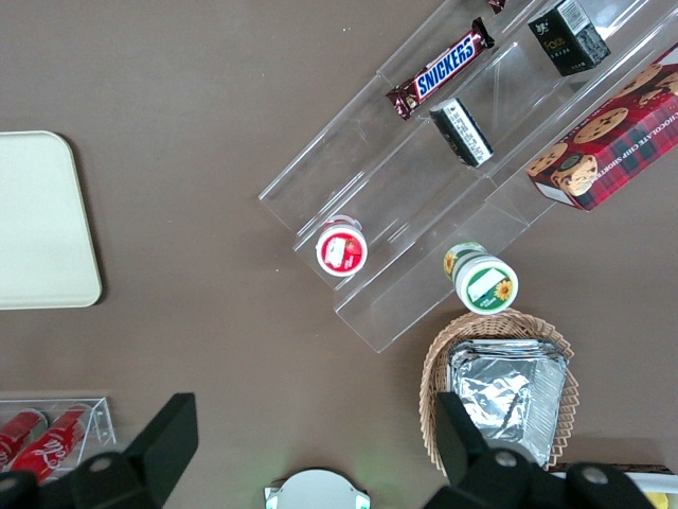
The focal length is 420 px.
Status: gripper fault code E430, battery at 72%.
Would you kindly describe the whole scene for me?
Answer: Various packaged goods are arranged on a plain brownish-grey surface, many of them on a clear stepped stand. A wicker basket holds a shiny silver package, and a pale rounded tray lies on the left. Red bottles sit in a clear container at the lower left, and black gripper parts show along the bottom edge.
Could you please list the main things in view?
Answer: I can see a clear stepped stand, a candy bar, small dark boxes, a cookie box, two white-lidded containers, a wicker basket with a silver package, a pale tray, red bottles in a clear container, a white domed object and black gripper parts.
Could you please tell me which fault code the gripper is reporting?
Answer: The fault code is E430.
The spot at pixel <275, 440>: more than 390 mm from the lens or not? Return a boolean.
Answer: True
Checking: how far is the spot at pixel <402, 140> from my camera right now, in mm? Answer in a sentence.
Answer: The spot at pixel <402, 140> lies at roughly 564 mm from the camera.
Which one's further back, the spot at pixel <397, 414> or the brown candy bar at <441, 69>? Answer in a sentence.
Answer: For the spot at pixel <397, 414> versus the brown candy bar at <441, 69>, the deeper object is the spot at pixel <397, 414>.
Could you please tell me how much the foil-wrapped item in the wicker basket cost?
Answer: Sorry, the photo can't tell me.
